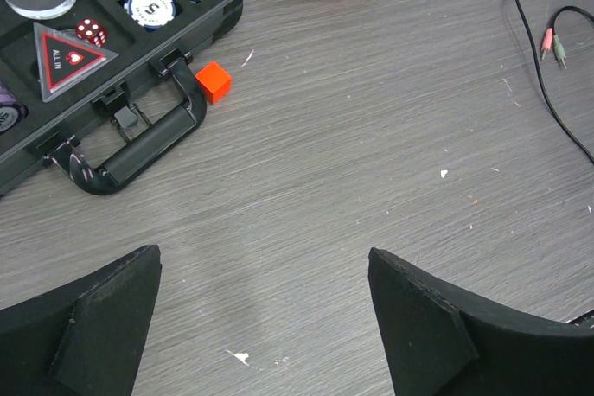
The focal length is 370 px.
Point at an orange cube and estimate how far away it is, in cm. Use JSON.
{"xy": [214, 79], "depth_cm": 35.2}
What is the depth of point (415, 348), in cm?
10.3
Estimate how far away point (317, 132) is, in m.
0.39
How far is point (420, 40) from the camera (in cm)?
43.6
